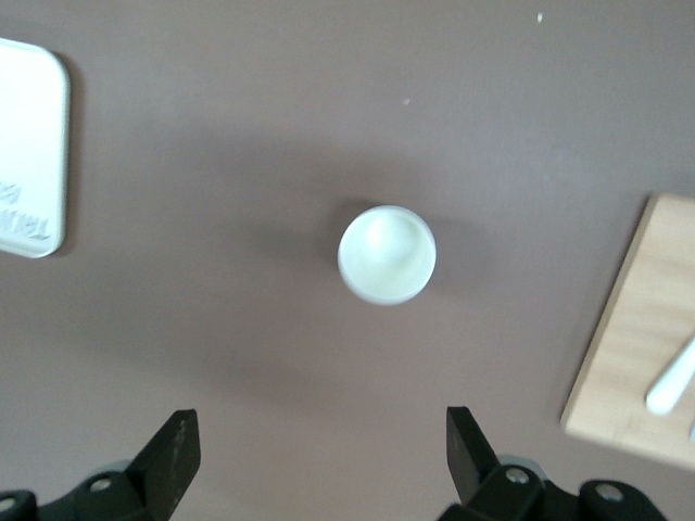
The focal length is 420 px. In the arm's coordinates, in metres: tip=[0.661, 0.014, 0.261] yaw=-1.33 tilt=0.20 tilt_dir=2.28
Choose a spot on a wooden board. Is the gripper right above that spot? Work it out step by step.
Wooden board: pixel (647, 320)
Where the gripper would land: (374, 288)
Offset right in the picture ~ 0.241 m
Offset up in the picture ~ -0.041 m
Picture right, in the arm's axes = (cos(yaw), sin(yaw)) = (cos(-1.33), sin(-1.33)) = (0.238, -0.971)
Picture up, in the arm's axes = (-sin(yaw), cos(yaw)) = (0.971, 0.238)
Move = offset right * picture right + offset up * picture up = 0.241 * (0.238, -0.971) + (-0.041) * (0.971, 0.238) = (0.018, -0.244) m
Goal = tip + move = (0.661, 0.014) + (0.018, -0.244) = (0.679, -0.230) m
Distance to move = sqrt(0.018**2 + (-0.244)**2) = 0.245 m
Lined up (within 0.02 m)? 0.245 >= 0.02, so no
